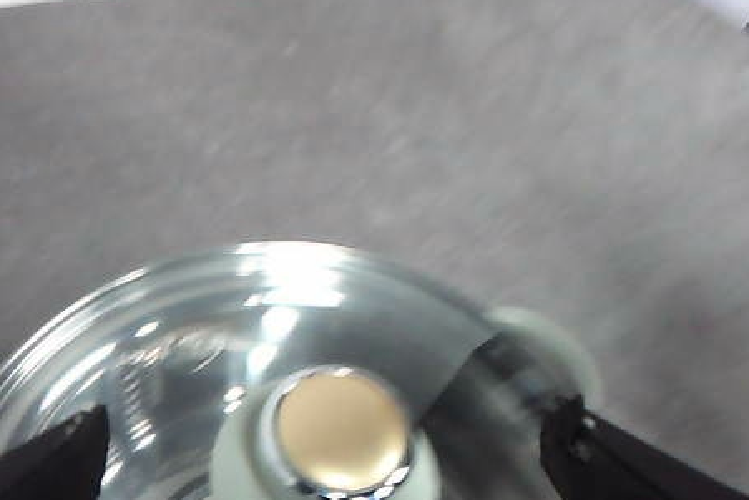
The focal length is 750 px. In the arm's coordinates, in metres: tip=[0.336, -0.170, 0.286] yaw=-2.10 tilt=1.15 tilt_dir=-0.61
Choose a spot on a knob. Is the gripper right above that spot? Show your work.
Knob: at (324, 480)
Spot straight below the gripper: below the picture
Offset right in the picture ≈ 0.012 m
Offset up in the picture ≈ 0.031 m
Picture right, in the arm's axes = (cos(yaw), sin(yaw)) = (cos(-2.10), sin(-2.10)) = (-0.505, -0.863)
Picture up, in the arm's axes = (-sin(yaw), cos(yaw)) = (0.863, -0.505)
Move = offset right × picture right + offset up × picture up = 0.012 × (-0.505, -0.863) + 0.031 × (0.863, -0.505) = (0.021, -0.026) m
Goal = tip + move = (0.336, -0.170) + (0.021, -0.026) = (0.357, -0.196) m
Distance to move = √(0.021² + (-0.026)²) = 0.033 m
Lined up (within 0.02 m)? 0.033 ≥ 0.02, so no
